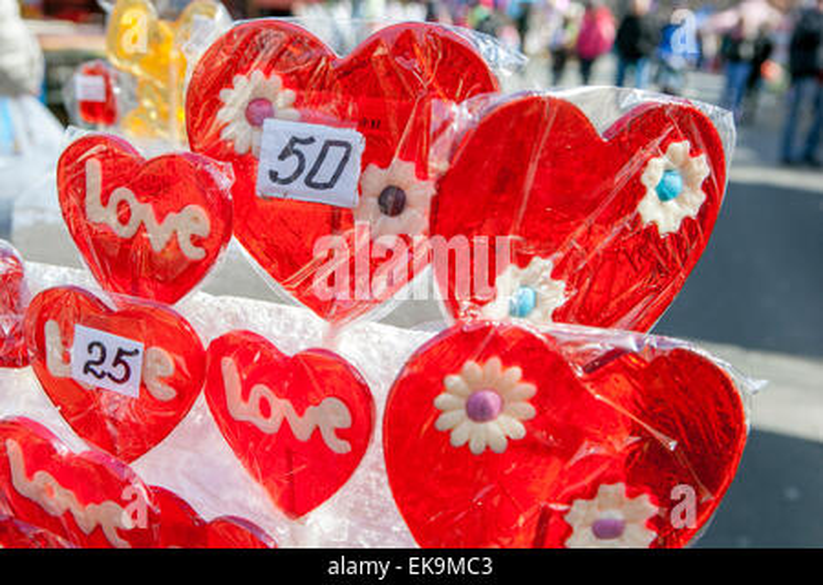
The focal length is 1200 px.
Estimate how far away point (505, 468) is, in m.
0.488
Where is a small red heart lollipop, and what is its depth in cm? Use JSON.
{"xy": [289, 417], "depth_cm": 52.0}
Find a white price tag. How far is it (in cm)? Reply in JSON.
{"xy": [309, 163], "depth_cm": 52.2}
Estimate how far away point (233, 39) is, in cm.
55.3
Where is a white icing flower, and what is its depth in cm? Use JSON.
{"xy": [485, 406], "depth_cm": 47.6}
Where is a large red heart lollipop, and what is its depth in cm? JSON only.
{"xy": [556, 441], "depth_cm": 48.5}
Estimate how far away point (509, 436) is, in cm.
48.1
